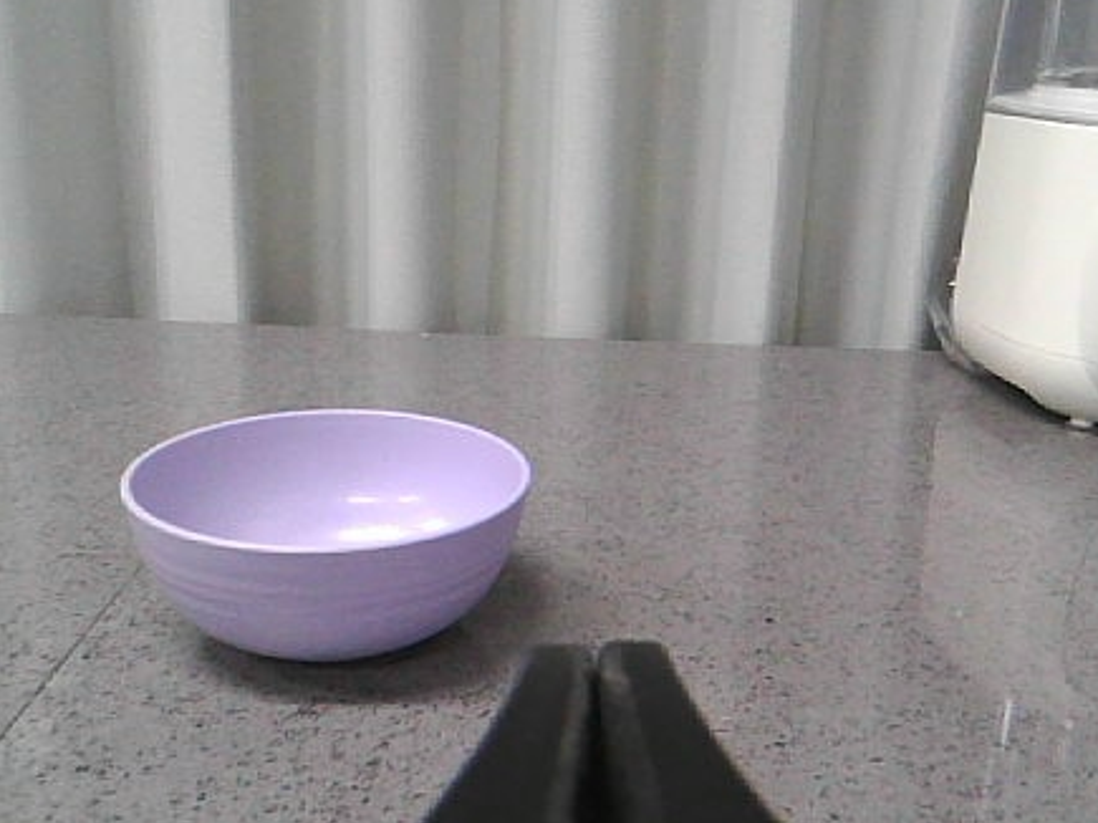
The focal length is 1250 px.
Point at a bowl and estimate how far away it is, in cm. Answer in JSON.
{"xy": [329, 526], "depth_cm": 47.8}
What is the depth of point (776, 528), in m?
0.550
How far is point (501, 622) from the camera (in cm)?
45.3
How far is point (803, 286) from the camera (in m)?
0.907
